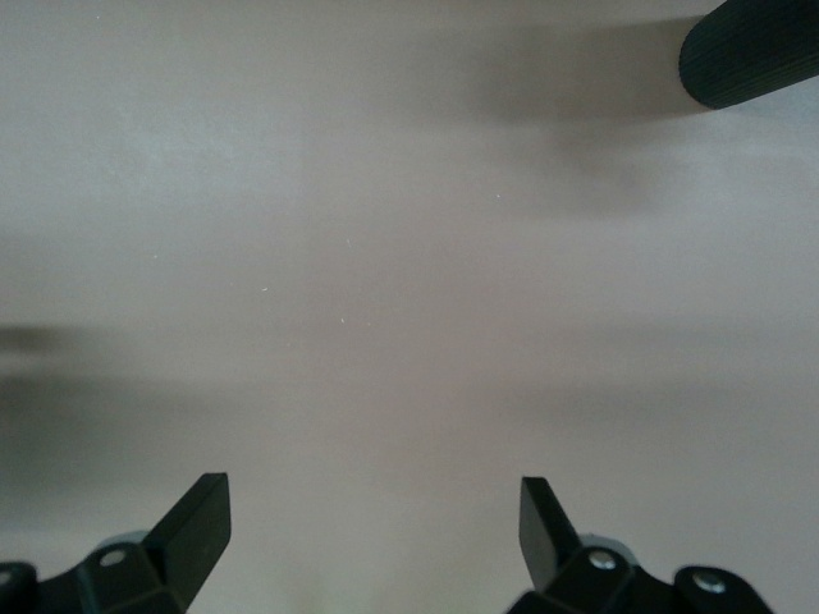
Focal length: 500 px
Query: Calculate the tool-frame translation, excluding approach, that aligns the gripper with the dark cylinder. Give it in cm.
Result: To face the dark cylinder head-on, the hand should translate 28.4 cm to the right and 23.9 cm up.
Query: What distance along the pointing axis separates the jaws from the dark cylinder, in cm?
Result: For the fingertips to be even with the dark cylinder, the arm must advance 25.1 cm.
